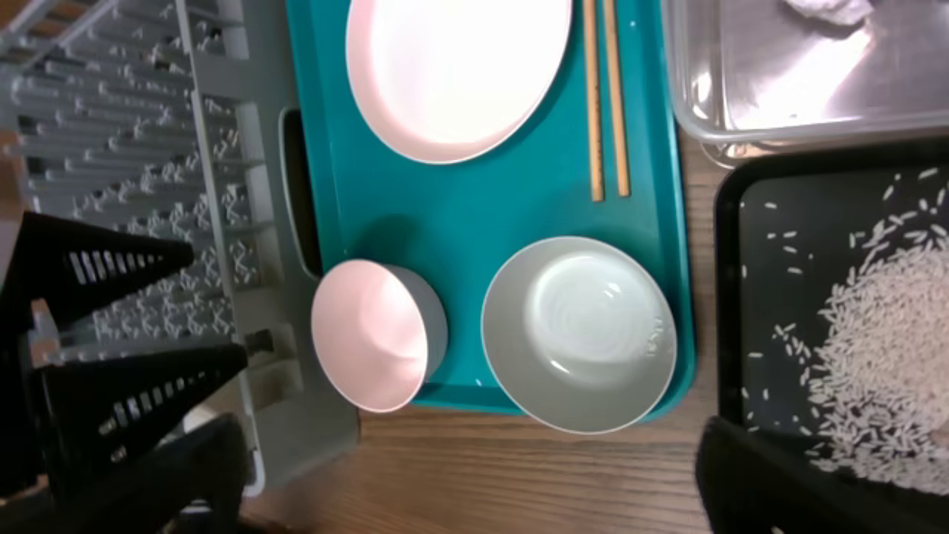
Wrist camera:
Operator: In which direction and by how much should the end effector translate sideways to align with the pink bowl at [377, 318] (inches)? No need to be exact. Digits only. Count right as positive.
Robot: -3
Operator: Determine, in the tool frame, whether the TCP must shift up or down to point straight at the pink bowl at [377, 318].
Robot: down
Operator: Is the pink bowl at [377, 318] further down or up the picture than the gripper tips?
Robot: up
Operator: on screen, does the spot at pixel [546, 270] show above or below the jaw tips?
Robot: above
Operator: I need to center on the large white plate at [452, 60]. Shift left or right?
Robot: left
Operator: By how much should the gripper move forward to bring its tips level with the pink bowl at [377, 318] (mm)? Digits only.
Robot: 294
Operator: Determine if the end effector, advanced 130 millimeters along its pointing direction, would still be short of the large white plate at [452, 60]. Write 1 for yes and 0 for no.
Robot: 1
